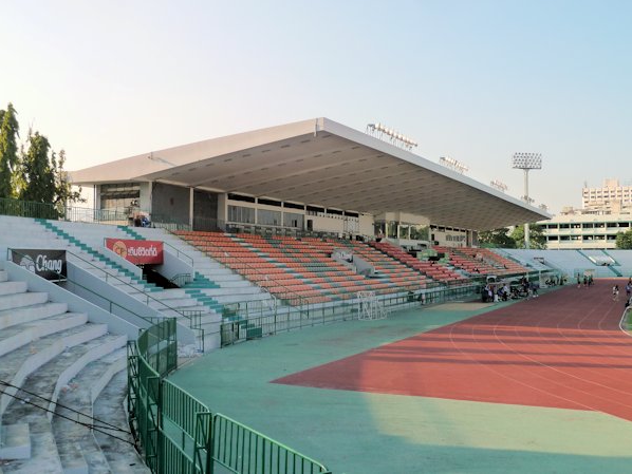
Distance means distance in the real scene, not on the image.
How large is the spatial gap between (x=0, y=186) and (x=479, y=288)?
36979 millimetres

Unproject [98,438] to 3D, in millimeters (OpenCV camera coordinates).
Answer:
(-3250, 3020, 7894)

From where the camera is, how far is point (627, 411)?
10.6 metres

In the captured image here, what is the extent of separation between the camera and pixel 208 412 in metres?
5.58

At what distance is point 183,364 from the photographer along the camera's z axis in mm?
14973

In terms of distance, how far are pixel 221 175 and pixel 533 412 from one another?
78.4ft

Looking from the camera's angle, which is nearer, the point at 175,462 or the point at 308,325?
the point at 175,462

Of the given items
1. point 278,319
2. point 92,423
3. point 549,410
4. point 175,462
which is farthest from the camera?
point 278,319

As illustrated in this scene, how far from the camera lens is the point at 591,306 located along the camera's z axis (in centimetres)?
3510

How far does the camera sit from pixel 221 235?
3341 cm

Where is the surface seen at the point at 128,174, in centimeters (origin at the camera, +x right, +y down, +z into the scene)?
(-1033, -343, 2903)

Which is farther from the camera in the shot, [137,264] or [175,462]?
[137,264]

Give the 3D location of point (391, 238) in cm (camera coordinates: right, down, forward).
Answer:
(821, 11, 5725)

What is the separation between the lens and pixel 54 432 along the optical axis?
751cm

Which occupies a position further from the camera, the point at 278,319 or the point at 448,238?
the point at 448,238

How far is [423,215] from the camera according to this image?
60872 mm

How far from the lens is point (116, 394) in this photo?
10.7 metres

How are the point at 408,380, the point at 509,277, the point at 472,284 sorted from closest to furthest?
the point at 408,380 < the point at 472,284 < the point at 509,277

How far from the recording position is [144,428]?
759 centimetres

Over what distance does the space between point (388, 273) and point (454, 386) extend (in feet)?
95.8

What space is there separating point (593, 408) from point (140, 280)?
16.9 meters

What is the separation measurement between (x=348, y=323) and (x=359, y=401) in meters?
14.7

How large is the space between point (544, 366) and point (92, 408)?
39.9ft
